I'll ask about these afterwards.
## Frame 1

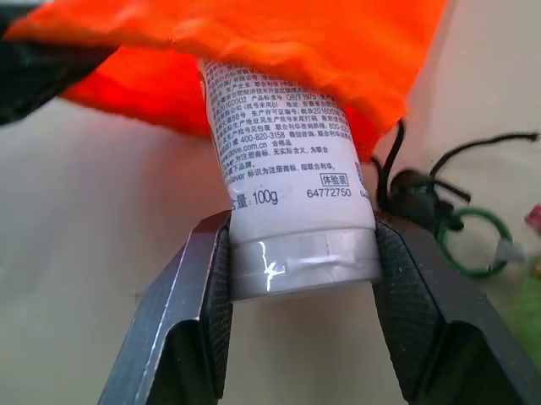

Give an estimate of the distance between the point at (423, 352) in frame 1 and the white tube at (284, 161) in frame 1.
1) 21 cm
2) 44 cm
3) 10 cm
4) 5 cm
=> 4)
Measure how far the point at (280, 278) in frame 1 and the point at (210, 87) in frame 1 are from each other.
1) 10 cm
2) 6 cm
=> 2)
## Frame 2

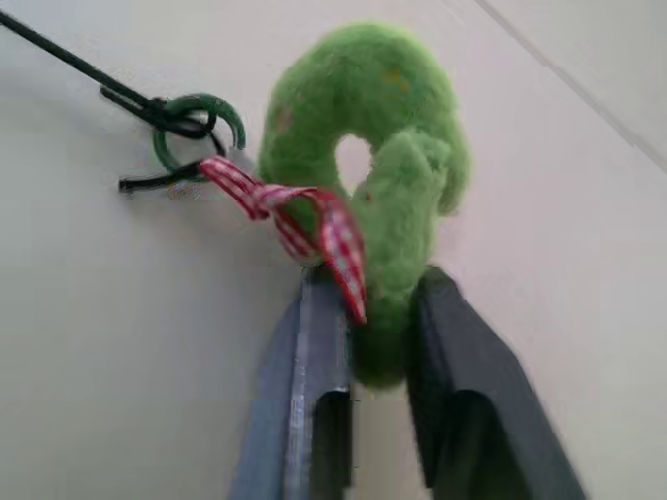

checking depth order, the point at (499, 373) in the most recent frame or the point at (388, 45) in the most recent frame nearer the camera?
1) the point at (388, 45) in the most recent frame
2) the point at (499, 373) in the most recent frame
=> 2)
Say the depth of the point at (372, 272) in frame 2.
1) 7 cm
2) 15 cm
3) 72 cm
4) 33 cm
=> 1)
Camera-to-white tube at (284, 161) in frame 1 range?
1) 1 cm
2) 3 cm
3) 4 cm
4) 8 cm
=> 4)
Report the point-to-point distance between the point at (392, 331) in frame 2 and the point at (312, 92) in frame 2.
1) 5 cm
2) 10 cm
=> 1)
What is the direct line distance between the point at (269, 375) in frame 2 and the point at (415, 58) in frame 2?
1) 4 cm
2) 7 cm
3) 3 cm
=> 2)
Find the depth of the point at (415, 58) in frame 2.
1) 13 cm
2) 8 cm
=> 2)
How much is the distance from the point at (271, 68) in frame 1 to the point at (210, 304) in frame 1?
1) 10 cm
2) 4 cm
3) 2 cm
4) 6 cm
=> 4)
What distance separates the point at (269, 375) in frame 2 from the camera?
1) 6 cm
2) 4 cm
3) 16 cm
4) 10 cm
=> 1)
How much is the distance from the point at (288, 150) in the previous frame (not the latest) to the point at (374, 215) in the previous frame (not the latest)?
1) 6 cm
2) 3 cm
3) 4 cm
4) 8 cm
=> 2)
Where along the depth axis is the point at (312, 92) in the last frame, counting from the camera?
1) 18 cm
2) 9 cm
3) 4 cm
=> 2)
